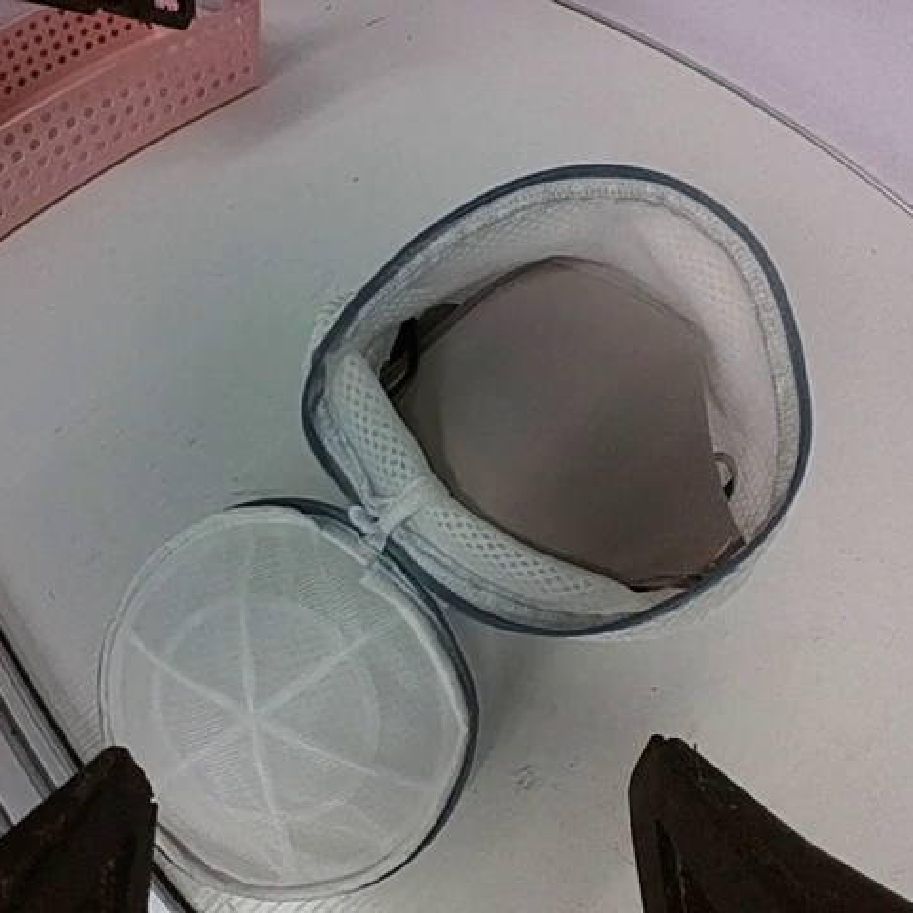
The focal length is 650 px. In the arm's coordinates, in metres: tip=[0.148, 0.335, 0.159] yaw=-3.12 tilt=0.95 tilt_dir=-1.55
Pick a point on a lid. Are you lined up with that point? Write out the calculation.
Lid: pixel (288, 695)
Where the gripper would land if it went straight down: (401, 784)
Gap right in the image ≈ -0.040 m
Gap up in the image ≈ 0.032 m
Image right, in the arm's axes = (cos(yaw), sin(yaw)) = (cos(-3.12), sin(-3.12)) = (-1.000, -0.022)
Image up, in the arm's axes = (-sin(yaw), cos(yaw)) = (0.022, -1.000)
Move = gap right × image right + gap up × image up = -0.040 × (-1.000, -0.022) + 0.032 × (0.022, -1.000) = (0.041, -0.031) m
Goal = tip + move = (0.148, 0.335) + (0.041, -0.031) = (0.189, 0.304) m
Distance to move = √(0.041² + (-0.031)²) = 0.051 m
Lined up (within 0.02 m)? 0.051 ≥ 0.02, so no
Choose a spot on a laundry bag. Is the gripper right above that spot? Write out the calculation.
Laundry bag: pixel (563, 385)
Where the gripper would land if it went straight down: (401, 784)
Gap right in the image ≈ 0.061 m
Gap up in the image ≈ 0.132 m
Image right, in the arm's axes = (cos(yaw), sin(yaw)) = (cos(-3.12), sin(-3.12)) = (-1.000, -0.022)
Image up, in the arm's axes = (-sin(yaw), cos(yaw)) = (0.022, -1.000)
Move = gap right × image right + gap up × image up = 0.061 × (-1.000, -0.022) + 0.132 × (0.022, -1.000) = (-0.058, -0.133) m
Goal = tip + move = (0.148, 0.335) + (-0.058, -0.133) = (0.090, 0.202) m
Distance to move = √((-0.058)² + (-0.133)²) = 0.145 m
Lined up (within 0.02 m)? 0.145 ≥ 0.02, so no
